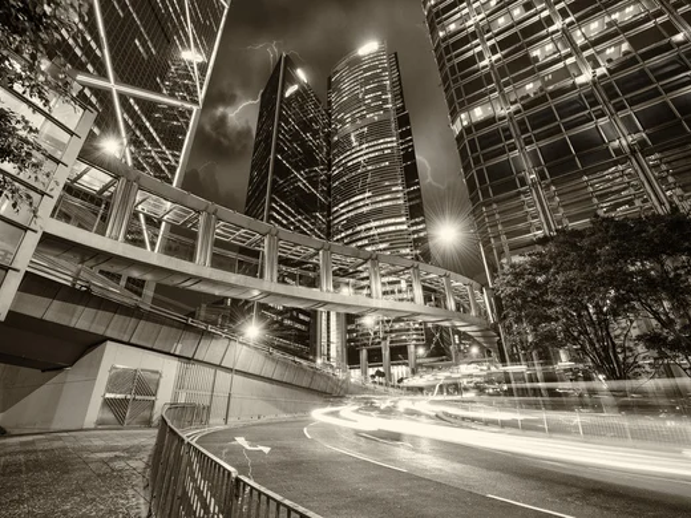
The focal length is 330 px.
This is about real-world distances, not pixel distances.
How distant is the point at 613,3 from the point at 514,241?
92.6 feet

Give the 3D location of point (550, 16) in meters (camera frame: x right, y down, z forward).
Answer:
(24.02, -28.44, 40.00)

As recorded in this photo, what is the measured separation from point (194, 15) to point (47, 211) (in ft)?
217

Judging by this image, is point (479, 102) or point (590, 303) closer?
point (590, 303)

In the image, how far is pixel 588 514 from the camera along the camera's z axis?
18.6 feet

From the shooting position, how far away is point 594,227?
17.3 meters

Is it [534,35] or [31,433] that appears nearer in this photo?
[31,433]

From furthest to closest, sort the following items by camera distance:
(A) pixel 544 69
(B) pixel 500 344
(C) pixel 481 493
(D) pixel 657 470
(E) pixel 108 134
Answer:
(E) pixel 108 134, (A) pixel 544 69, (B) pixel 500 344, (D) pixel 657 470, (C) pixel 481 493

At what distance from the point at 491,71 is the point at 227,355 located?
43753 mm

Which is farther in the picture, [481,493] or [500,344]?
[500,344]

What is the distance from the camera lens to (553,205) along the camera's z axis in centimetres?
3291

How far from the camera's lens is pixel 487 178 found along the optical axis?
1496 inches

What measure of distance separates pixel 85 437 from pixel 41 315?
6109 mm

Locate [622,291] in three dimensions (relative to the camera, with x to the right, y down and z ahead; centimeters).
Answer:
(1239, 147, 1538)

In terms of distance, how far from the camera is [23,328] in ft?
50.5

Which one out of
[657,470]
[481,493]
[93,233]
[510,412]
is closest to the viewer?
[481,493]

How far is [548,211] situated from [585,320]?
17302 mm

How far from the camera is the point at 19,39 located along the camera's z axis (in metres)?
5.00

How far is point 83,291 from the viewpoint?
53.3ft

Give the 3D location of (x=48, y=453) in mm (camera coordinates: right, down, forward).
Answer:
(-8817, 5778, 9597)

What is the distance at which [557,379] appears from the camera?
89.6 ft

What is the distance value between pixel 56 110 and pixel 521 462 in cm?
2045

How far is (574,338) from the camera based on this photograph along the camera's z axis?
17925 millimetres
